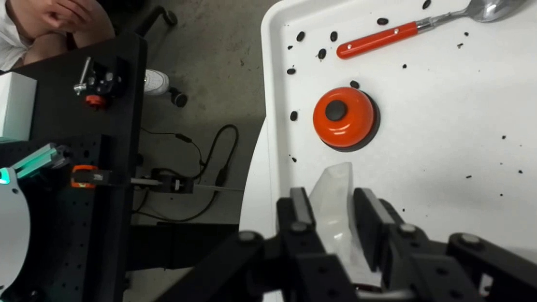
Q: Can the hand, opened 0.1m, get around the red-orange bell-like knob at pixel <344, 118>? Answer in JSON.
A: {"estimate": true}
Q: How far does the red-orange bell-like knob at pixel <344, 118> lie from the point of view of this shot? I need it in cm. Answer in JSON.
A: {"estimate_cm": 36.8}
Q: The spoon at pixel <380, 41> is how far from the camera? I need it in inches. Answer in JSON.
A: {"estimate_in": 15.2}
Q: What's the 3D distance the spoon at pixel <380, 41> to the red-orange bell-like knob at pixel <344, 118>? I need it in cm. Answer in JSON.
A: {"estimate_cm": 9.9}
